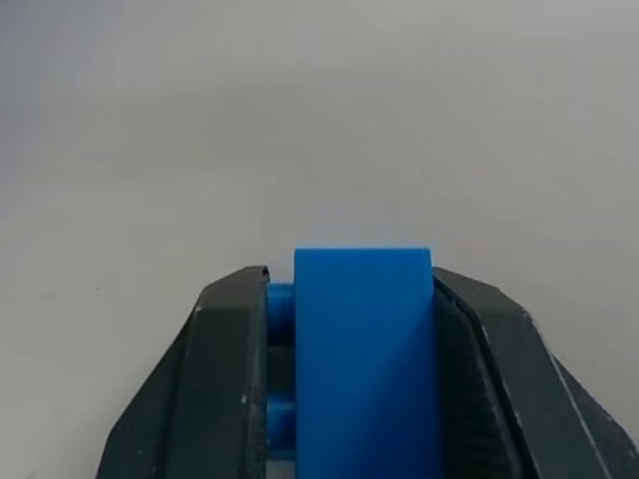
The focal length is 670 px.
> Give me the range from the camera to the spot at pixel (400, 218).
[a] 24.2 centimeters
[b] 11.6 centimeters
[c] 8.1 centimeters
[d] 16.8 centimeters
b
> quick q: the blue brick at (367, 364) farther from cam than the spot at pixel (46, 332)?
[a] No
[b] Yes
a
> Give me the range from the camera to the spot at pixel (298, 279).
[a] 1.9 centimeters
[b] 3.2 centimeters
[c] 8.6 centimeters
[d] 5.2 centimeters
c
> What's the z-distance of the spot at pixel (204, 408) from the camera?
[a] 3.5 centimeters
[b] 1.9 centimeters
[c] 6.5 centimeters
c
